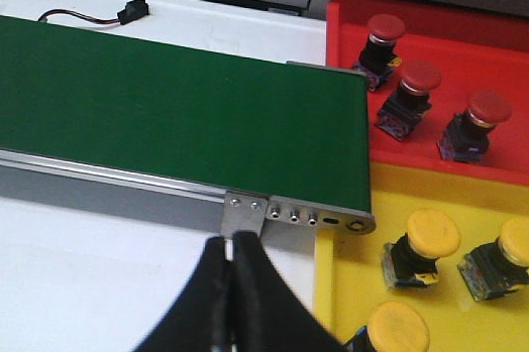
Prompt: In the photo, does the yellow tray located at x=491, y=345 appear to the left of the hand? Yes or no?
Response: No.

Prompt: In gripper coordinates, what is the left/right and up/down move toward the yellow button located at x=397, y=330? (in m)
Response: In the gripper's frame, pointing the fingers straight at the yellow button located at x=397, y=330 calls for a shift of 0.10 m to the right and 0.15 m down.

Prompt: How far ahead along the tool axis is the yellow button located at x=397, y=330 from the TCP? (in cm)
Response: To be level with the yellow button located at x=397, y=330, the gripper must still advance 15 cm.

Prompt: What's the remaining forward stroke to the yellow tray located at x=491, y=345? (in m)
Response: The remaining forward travel before the fingers are even with the yellow tray located at x=491, y=345 is 0.21 m.

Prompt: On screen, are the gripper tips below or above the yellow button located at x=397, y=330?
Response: The gripper tips appear above the yellow button located at x=397, y=330 in the photo.

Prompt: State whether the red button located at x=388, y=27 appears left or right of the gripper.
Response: With the gripper as reference, the red button located at x=388, y=27 sits to the right.

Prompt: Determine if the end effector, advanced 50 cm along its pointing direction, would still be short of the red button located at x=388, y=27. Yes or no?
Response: No.

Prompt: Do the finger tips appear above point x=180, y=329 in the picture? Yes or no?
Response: Yes.

